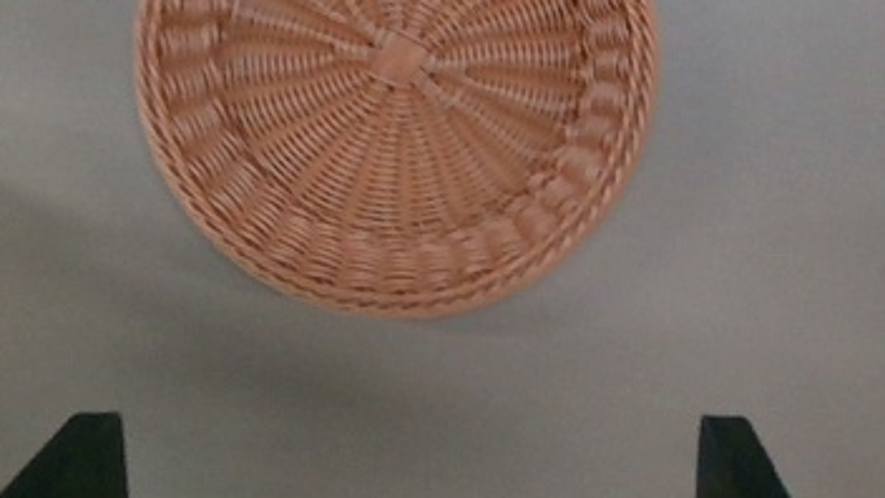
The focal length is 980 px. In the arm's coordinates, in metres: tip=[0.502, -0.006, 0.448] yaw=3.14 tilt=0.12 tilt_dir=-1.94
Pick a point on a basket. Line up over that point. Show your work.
Basket: at (398, 44)
Where the gripper would land: (438, 167)
Error right in the image ≈ -0.023 m
Error up in the image ≈ 0.075 m
Image right, in the arm's axes = (cos(yaw), sin(yaw)) = (cos(3.14), sin(3.14)) = (-1.000, 0.002)
Image up, in the arm's axes = (-sin(yaw), cos(yaw)) = (-0.002, -1.000)
Move = error right * image right + error up * image up = -0.023 * (-1.000, 0.002) + 0.075 * (-0.002, -1.000) = (0.023, -0.075) m
Target = tip + move = (0.502, -0.006) + (0.023, -0.075) = (0.525, -0.081) m
Length of the move = sqrt(0.023^2 + (-0.075)^2) = 0.078 m
Lined up before moving (within 0.02 m)? 0.078 >= 0.02, so no
